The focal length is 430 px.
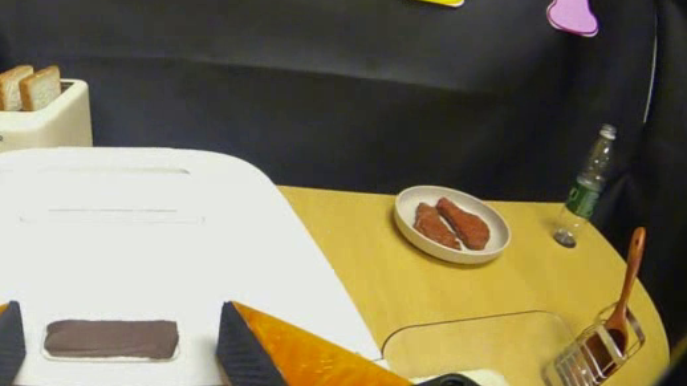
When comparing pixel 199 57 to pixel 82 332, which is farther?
pixel 199 57

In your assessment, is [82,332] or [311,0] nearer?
[82,332]

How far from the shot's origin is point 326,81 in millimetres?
717

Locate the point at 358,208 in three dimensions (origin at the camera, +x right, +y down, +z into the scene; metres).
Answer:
(0.025, 0.028, 0.661)

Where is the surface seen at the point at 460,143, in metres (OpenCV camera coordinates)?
(0.250, -0.100, 0.848)

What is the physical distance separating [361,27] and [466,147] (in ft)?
1.145

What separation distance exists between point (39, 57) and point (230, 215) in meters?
0.568

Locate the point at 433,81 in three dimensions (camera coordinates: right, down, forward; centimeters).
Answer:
(18.3, -22.0, 76.7)

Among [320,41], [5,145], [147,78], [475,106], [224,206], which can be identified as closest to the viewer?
[224,206]

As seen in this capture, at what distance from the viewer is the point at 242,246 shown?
22.2 centimetres

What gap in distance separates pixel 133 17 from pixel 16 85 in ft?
0.898

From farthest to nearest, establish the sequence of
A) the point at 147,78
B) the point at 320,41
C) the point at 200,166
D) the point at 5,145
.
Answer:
the point at 320,41, the point at 147,78, the point at 5,145, the point at 200,166

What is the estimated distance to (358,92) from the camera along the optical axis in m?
0.741

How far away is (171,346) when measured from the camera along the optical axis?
0.498ft

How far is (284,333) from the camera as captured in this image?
13.8 centimetres

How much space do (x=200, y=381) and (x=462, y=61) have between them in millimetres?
771

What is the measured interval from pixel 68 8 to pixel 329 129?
513 mm

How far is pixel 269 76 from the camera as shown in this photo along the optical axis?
68.3 cm

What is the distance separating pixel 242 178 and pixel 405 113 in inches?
22.13

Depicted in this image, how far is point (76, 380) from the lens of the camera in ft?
0.396

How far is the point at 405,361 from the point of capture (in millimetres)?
390

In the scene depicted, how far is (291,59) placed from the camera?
680mm

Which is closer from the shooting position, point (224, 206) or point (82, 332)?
point (82, 332)
